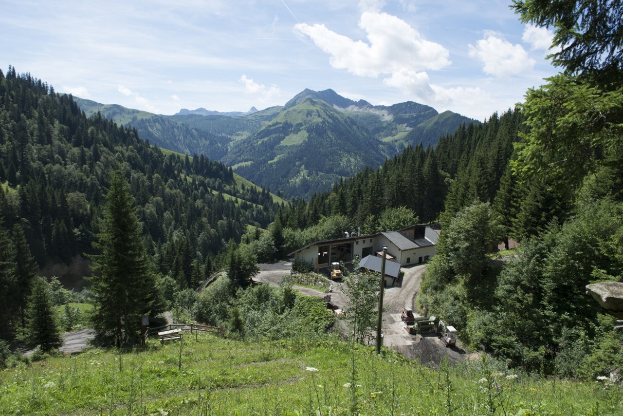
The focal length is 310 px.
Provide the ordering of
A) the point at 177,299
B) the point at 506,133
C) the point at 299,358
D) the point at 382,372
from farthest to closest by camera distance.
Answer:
1. the point at 506,133
2. the point at 177,299
3. the point at 299,358
4. the point at 382,372

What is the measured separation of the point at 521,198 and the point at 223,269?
167ft

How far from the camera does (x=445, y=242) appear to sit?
1463 inches

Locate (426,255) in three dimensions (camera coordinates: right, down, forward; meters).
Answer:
(21.01, 8.57, 55.75)

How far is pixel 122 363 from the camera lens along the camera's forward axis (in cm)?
1235

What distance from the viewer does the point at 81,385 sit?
9.16 m

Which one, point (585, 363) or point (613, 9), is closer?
point (613, 9)

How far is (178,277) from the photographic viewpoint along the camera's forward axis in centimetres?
7975

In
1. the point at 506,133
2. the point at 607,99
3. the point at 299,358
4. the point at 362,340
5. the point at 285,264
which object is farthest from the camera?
the point at 506,133

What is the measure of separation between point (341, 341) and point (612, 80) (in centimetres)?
1565

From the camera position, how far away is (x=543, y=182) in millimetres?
8406

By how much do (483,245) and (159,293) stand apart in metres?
33.9

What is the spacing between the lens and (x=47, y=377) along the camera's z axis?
9.97 meters

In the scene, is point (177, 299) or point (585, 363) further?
point (177, 299)

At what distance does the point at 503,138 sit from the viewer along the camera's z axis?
71.9 metres

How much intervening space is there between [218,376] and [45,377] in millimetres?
5437

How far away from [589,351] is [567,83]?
18.1 metres

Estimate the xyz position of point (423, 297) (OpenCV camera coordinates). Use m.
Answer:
(12.94, 10.30, 35.22)

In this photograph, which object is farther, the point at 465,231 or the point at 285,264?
the point at 285,264

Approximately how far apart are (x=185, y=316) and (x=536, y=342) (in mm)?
32645

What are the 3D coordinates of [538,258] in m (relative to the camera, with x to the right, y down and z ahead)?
(17.21, 3.85, 23.14)

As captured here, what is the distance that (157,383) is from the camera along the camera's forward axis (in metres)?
9.94

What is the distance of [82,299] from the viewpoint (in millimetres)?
69750
